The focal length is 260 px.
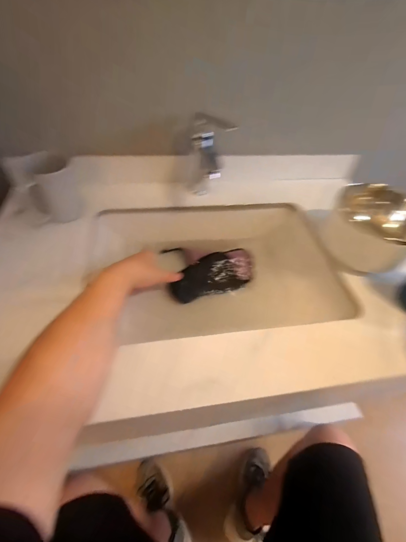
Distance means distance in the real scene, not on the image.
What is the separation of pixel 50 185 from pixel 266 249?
48.0cm

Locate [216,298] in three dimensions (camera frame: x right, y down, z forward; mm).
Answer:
(29, 61, 571)

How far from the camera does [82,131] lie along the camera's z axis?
82.0cm

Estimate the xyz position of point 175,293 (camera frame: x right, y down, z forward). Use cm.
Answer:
(-5.8, 4.7, 54.8)

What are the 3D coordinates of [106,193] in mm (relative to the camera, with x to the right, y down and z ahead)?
(-200, -161, 537)

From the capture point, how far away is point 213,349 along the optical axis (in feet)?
1.20

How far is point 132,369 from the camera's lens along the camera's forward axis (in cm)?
33.0

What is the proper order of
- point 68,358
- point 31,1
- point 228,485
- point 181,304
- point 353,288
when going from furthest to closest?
point 228,485 > point 31,1 > point 181,304 > point 353,288 > point 68,358

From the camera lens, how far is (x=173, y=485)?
859 millimetres

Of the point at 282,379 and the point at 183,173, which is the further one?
the point at 183,173

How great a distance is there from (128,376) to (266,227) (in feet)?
1.86

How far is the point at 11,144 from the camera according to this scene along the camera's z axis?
897 millimetres

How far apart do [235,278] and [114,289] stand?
0.951 feet

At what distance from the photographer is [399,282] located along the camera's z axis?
435mm

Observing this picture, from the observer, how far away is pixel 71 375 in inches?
11.42

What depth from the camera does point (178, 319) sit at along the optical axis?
1.711 feet

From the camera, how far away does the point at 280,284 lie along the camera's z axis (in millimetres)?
567

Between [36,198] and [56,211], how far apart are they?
3.6 centimetres

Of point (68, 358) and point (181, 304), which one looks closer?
point (68, 358)

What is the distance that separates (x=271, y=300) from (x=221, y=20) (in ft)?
2.59

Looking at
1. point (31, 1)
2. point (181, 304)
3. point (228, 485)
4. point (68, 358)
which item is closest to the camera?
point (68, 358)

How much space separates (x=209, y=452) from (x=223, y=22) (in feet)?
4.44

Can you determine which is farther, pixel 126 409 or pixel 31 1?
pixel 31 1
